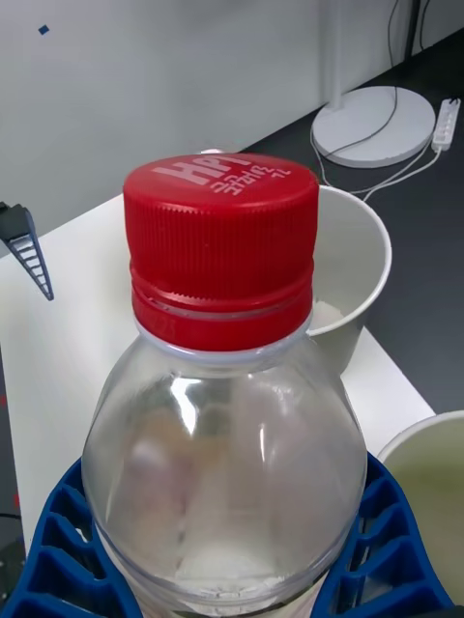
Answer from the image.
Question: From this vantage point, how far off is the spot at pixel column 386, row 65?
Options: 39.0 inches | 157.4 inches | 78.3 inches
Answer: 78.3 inches

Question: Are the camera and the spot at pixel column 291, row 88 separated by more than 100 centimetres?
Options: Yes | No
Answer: Yes

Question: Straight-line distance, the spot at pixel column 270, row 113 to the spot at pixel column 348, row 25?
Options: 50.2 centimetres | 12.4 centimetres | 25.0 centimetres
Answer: 50.2 centimetres

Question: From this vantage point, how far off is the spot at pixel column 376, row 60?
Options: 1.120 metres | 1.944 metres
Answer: 1.944 metres

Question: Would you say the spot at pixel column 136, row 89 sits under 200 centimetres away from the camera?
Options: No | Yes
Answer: Yes

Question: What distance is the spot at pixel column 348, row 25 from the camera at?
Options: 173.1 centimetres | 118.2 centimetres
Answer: 173.1 centimetres

